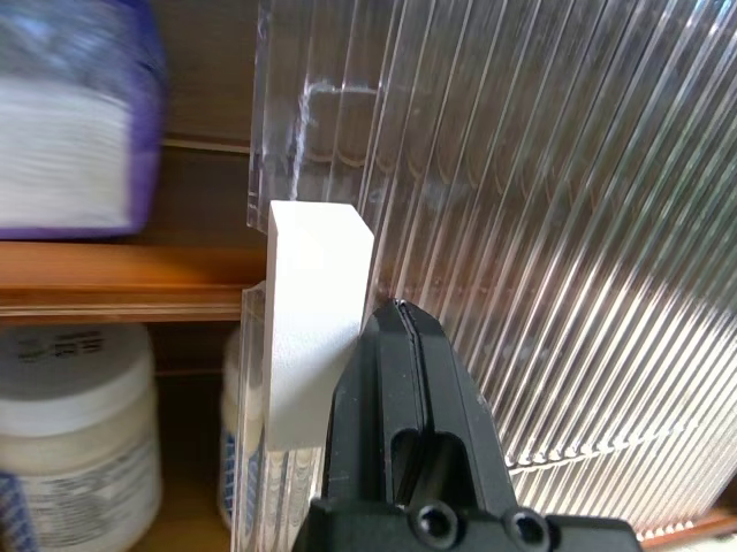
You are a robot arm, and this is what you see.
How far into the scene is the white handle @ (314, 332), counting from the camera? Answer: 95 millimeters
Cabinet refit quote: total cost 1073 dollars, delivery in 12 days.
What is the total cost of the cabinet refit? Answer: 1073 dollars
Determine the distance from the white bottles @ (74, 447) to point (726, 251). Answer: 323 millimeters
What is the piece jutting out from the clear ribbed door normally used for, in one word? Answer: Opening
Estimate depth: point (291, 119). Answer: 124 millimeters
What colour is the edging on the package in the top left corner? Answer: Purple
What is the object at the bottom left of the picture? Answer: It is a plastic jar with a lid and a printed label.
